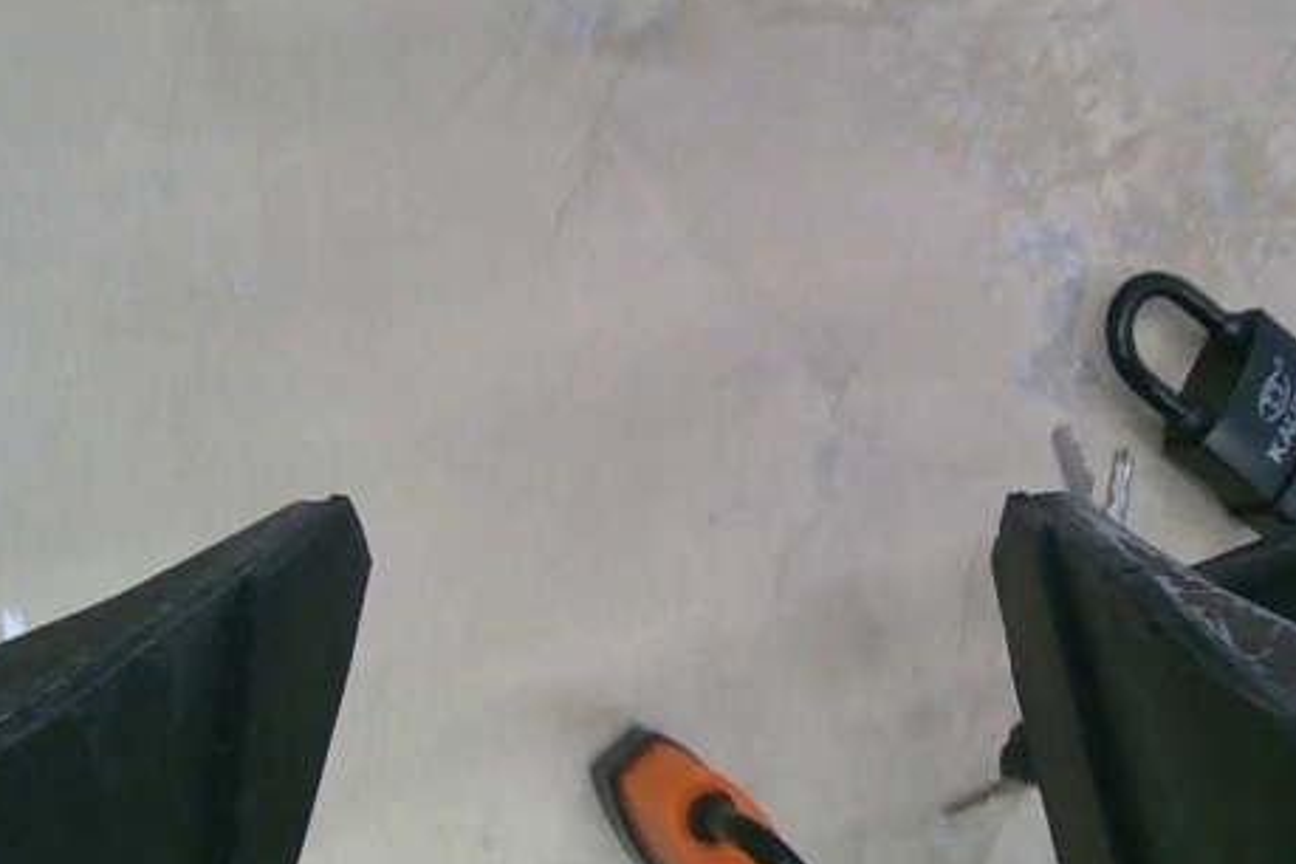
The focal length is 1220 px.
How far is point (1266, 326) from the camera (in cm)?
36.7
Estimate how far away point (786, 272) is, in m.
0.325
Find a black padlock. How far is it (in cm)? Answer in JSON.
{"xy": [1266, 405], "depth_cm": 35.9}
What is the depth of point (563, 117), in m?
0.304
